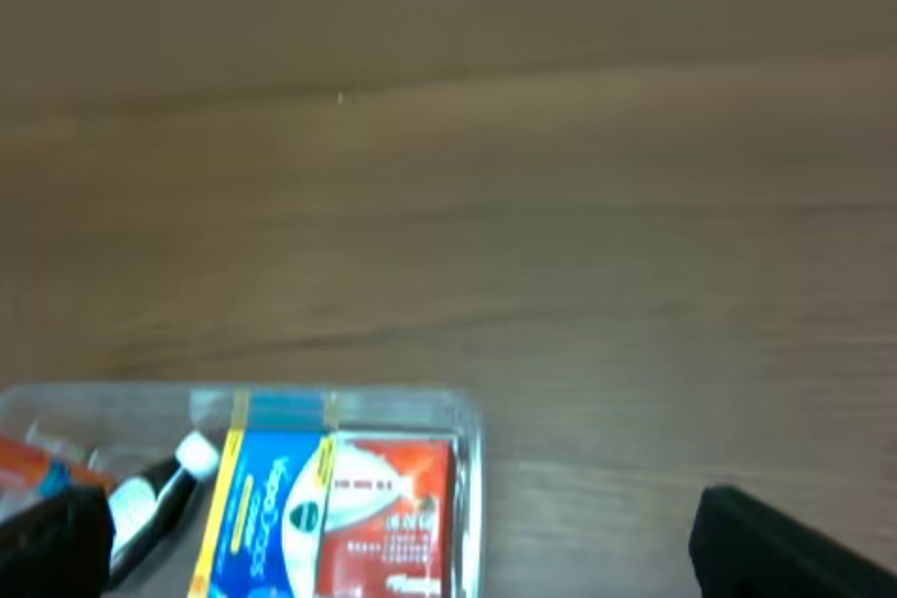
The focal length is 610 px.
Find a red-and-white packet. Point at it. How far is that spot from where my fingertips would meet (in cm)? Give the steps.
Where the fingertips would meet: at (391, 519), depth ≈ 9.5 cm
Red-and-white packet: at (388, 529), depth ≈ 33.5 cm
Ahead = object depth − fingertip depth = 33.5 − 9.5 = 24.0 cm
Right of the fingertips ≈ -0.2 cm
Down from the fingertips ≈ 9.4 cm
Total distance = √(ahead² + right² + down²) = √(24.0² + (-0.2)² + 9.4²) = 25.8 cm
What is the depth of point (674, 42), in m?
0.555
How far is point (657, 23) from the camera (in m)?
0.542
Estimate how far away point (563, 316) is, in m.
0.457
